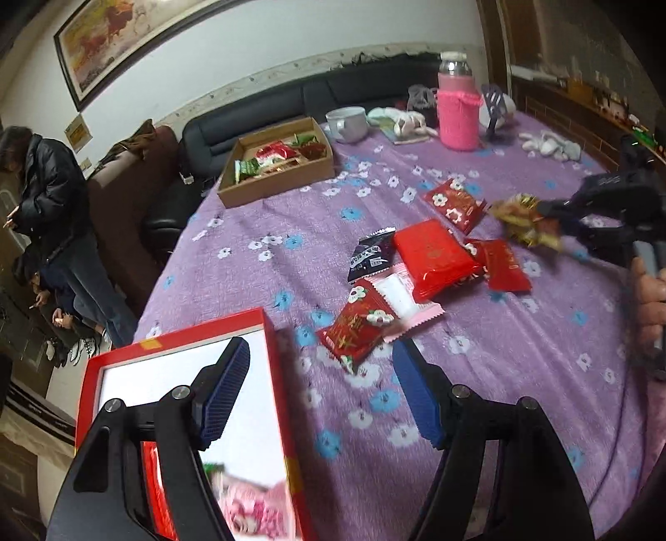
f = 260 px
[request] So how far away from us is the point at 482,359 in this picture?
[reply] Roughly 16.4 centimeters from the viewpoint.
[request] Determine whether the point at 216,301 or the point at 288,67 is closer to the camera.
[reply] The point at 216,301 sits closer.
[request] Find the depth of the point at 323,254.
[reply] Approximately 28.5 centimeters.
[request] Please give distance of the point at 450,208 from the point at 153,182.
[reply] Just about 151.0 centimeters.
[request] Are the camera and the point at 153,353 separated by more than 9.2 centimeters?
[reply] Yes.
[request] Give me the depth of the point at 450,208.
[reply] The point at 450,208 sits about 26.6 centimeters away.
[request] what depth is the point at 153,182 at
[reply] That's 118.7 centimeters.
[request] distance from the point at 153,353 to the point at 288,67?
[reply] Close to 168.2 centimeters.
